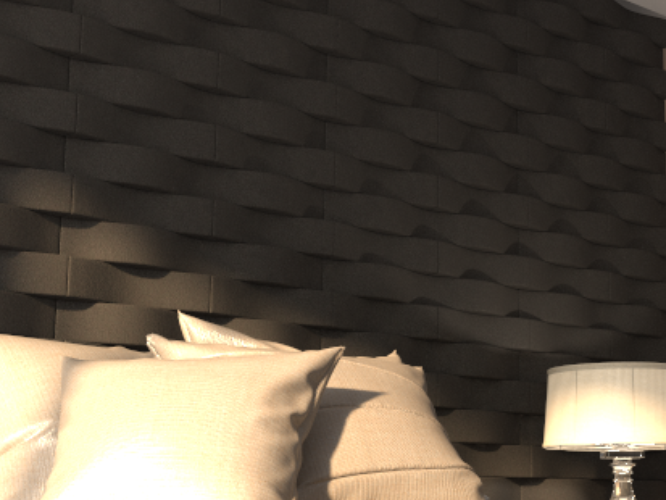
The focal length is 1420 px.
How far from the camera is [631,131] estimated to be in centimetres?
499

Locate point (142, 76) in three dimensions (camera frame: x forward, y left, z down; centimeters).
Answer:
(367, 47, -44)

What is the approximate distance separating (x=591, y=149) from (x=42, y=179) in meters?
2.08

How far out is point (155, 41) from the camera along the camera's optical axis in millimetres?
3749

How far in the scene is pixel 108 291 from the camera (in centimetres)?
356

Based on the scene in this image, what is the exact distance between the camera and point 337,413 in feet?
8.78

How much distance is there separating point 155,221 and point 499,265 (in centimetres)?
124

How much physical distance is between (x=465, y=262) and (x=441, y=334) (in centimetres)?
27

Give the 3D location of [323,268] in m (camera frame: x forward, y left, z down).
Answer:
(4.02, 0.02, 0.05)

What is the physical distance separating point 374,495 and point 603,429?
4.80ft

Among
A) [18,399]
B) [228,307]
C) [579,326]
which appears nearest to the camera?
[18,399]

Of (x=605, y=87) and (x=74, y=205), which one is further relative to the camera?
(x=605, y=87)

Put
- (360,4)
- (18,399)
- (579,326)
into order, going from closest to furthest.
(18,399) → (360,4) → (579,326)

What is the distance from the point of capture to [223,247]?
3795mm

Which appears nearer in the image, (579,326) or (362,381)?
(362,381)

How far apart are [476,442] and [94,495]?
207 centimetres

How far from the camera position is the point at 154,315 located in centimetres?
360

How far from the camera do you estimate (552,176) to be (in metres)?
4.64

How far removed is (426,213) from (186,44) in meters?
0.93

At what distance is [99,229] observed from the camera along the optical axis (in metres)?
3.56

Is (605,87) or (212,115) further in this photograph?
(605,87)

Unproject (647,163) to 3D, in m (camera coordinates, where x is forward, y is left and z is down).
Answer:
(4.96, -1.12, -0.31)

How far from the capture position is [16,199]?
3436mm
